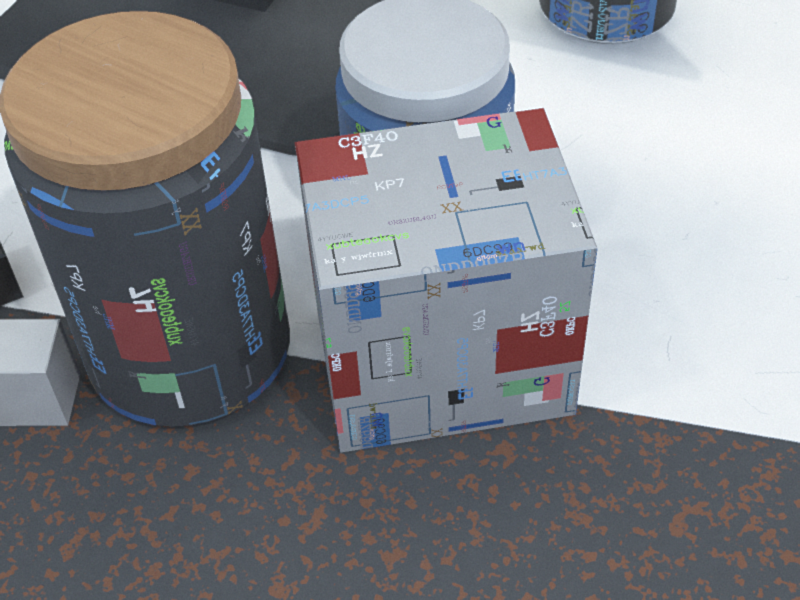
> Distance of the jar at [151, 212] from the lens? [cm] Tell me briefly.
It's 39.2 cm away.
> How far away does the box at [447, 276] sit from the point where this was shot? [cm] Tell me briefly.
Somewhere near 40.8 cm.
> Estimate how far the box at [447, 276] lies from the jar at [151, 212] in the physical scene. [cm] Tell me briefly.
Roughly 10.0 cm.
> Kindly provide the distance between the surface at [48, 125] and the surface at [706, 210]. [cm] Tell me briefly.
I'd say 30.6 cm.
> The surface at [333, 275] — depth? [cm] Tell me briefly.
Roughly 40.5 cm from the viewpoint.
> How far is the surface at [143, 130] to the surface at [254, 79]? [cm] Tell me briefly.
approx 23.7 cm
